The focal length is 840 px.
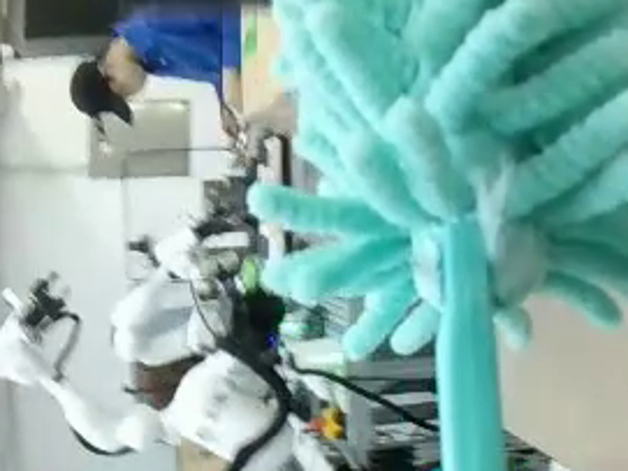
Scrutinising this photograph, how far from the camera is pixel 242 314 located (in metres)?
1.10

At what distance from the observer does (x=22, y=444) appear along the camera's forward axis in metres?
5.76

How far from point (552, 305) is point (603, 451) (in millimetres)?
181

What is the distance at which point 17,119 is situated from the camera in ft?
19.27

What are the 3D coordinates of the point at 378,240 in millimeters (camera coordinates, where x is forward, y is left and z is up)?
(147, -11, -1)

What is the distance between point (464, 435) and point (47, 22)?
644.9 centimetres

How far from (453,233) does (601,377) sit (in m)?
0.72

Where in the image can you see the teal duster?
(455,22)

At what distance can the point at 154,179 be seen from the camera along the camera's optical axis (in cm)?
619.9

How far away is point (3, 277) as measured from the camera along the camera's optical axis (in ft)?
19.26

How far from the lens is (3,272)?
5.87 meters

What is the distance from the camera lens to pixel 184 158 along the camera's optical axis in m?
6.21

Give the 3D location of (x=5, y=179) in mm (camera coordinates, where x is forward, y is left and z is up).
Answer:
(5892, 2282, 449)

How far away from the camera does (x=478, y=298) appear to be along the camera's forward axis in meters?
0.12
